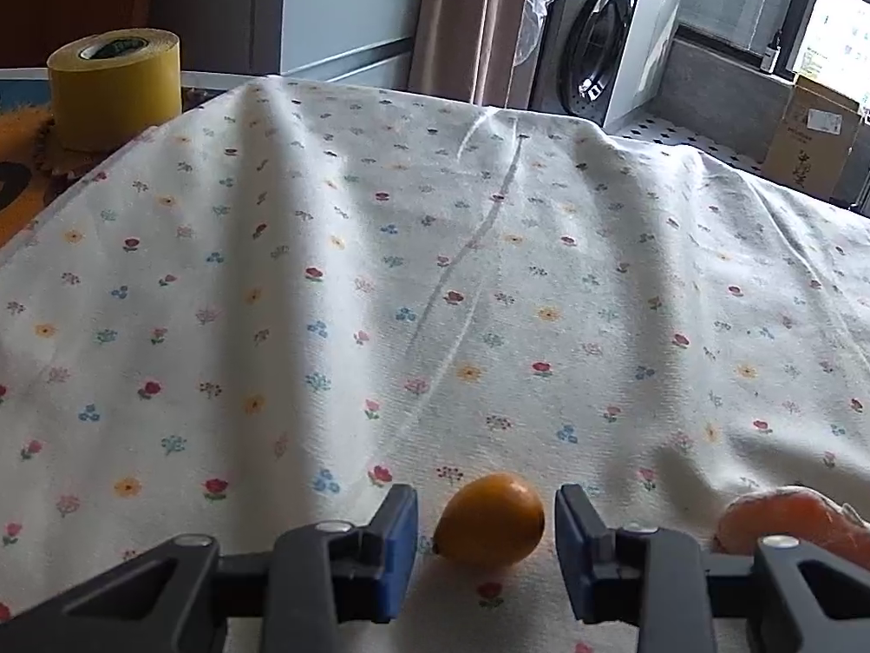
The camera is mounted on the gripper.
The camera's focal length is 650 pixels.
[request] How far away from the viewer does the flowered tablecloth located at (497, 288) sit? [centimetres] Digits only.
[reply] 25.8
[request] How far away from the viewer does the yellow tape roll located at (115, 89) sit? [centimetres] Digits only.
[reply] 28.2
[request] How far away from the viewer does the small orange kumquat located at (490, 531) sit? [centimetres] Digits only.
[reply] 15.7
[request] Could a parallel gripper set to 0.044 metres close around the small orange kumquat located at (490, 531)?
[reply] yes
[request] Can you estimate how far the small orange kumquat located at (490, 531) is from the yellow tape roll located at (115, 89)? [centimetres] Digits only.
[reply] 29.8
